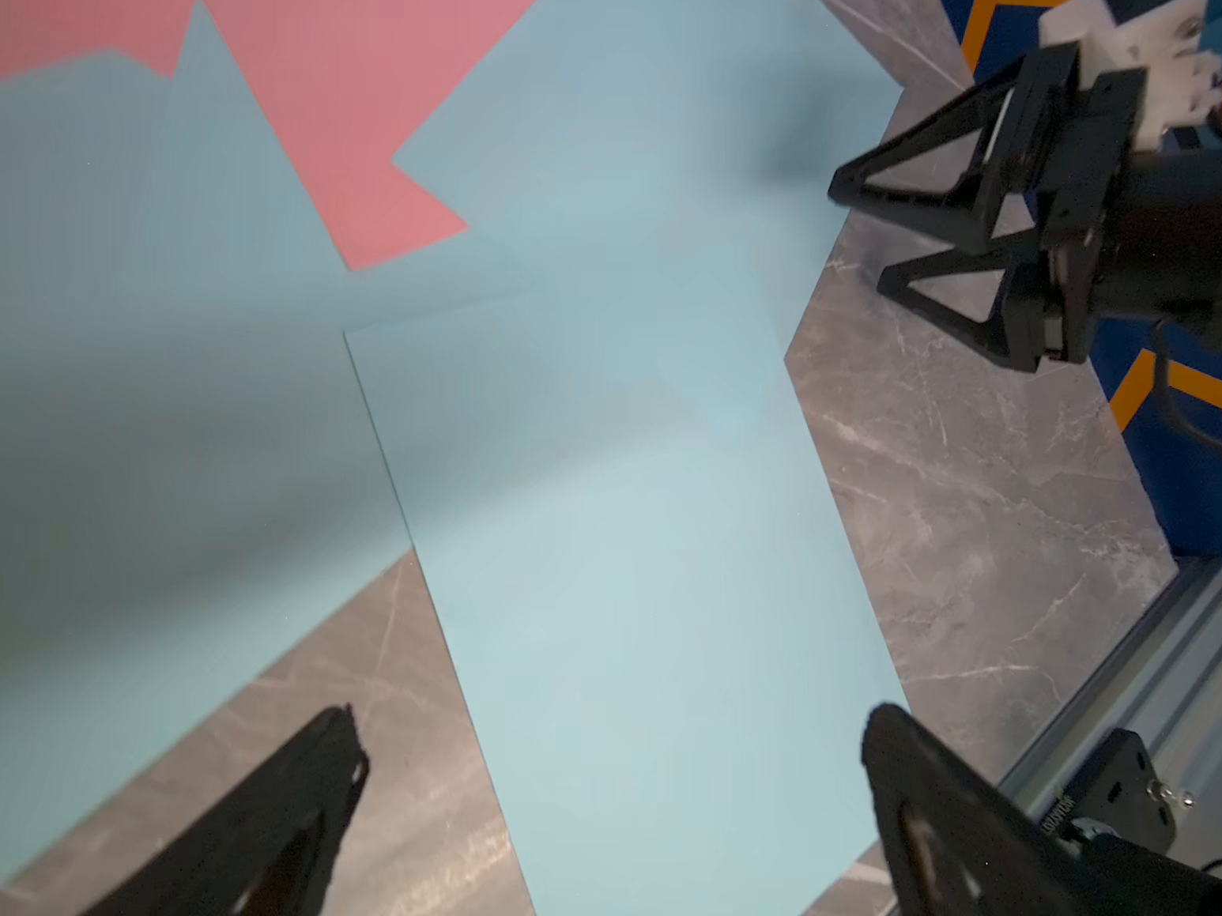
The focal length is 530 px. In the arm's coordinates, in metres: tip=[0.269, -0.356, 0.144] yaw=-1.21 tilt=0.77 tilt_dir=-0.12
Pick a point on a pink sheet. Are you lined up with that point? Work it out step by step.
Pink sheet: at (355, 48)
Spot straight below the gripper: (482, 631)
Offset right in the picture ≈ -0.065 m
Offset up in the picture ≈ 0.236 m
Picture right, in the arm's axes = (cos(yaw), sin(yaw)) = (cos(-1.21), sin(-1.21)) = (0.353, -0.936)
Picture up, in the arm's axes = (-sin(yaw), cos(yaw)) = (0.936, 0.353)
Move = offset right · picture right + offset up · picture up = -0.065 · (0.353, -0.936) + 0.236 · (0.936, 0.353) = (0.198, 0.144) m
New position = tip + move = (0.269, -0.356) + (0.198, 0.144) = (0.467, -0.212) m
Distance to move = √(0.198² + 0.144²) = 0.245 m
Lined up (within 0.02 m)? 0.245 ≥ 0.02, so no
